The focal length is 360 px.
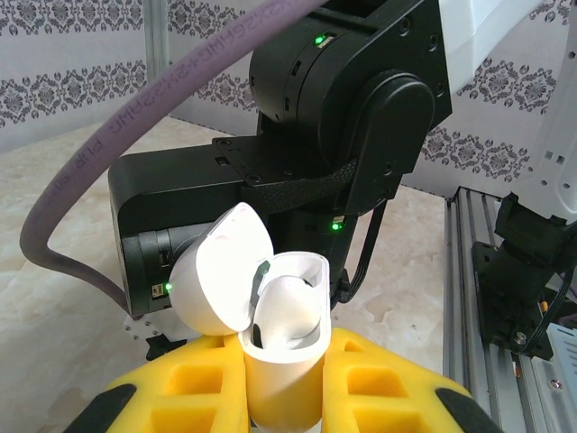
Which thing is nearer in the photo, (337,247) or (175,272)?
(175,272)

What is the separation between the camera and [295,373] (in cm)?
7.3

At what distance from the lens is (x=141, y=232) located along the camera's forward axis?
13.7cm

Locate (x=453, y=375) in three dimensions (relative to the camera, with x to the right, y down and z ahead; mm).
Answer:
(172, 157, 354)

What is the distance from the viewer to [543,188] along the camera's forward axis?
0.346 metres

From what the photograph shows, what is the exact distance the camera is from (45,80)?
62.0 cm

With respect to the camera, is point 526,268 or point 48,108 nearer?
point 526,268

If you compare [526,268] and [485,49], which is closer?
[485,49]

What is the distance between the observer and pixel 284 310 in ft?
0.255

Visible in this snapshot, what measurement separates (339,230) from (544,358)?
0.346m

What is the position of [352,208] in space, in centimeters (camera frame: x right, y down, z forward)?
(3.1, -0.5, 15.6)

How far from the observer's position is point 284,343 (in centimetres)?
7.9

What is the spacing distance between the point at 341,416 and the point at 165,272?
0.104 meters

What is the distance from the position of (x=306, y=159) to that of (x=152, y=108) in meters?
0.090

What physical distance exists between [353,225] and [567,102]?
244mm

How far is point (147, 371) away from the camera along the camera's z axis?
2.64 inches

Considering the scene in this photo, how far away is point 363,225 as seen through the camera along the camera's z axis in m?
0.545

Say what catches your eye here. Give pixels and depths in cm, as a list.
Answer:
- case [283,383]: 7.4 cm
- lid [219,284]: 7.6 cm
